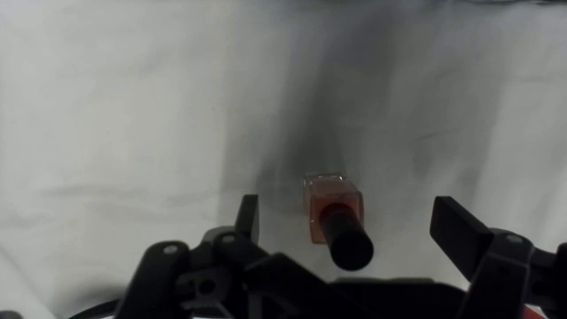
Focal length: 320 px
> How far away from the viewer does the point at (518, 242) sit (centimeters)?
about 11.3 cm
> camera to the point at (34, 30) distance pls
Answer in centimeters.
about 19.2 cm
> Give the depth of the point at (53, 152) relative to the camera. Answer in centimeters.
about 20.2 cm
